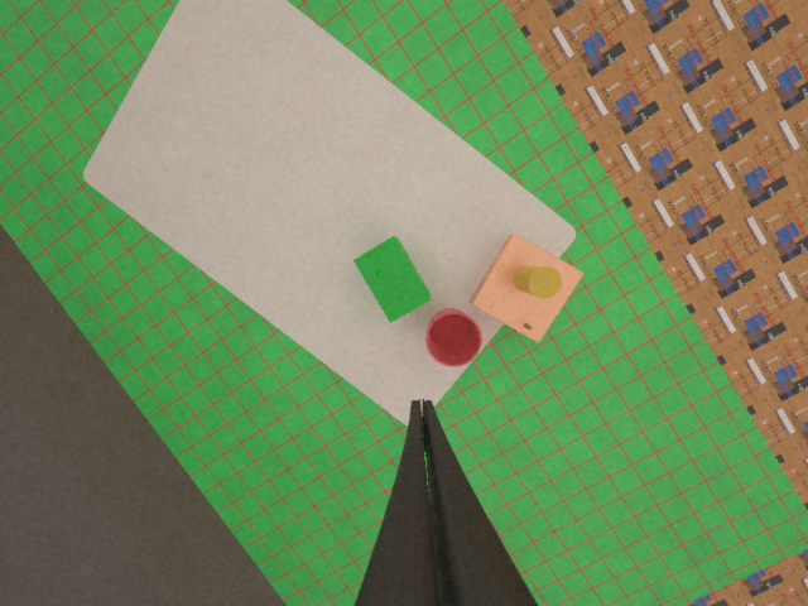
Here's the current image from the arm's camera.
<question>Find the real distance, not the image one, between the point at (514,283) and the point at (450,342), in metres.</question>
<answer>0.084</answer>
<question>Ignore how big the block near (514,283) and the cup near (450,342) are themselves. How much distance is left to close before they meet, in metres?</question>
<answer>0.010</answer>
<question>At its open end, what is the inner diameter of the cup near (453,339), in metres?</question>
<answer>0.045</answer>
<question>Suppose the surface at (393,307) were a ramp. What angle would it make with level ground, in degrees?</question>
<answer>1</answer>
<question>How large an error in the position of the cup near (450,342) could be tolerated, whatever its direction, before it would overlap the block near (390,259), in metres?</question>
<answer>0.015</answer>
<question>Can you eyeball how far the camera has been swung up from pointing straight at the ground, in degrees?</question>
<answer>8</answer>
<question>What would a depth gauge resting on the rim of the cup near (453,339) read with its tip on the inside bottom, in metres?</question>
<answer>0.037</answer>
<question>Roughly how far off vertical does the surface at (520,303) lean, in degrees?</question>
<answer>90</answer>
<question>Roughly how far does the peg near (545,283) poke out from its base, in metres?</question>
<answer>0.049</answer>
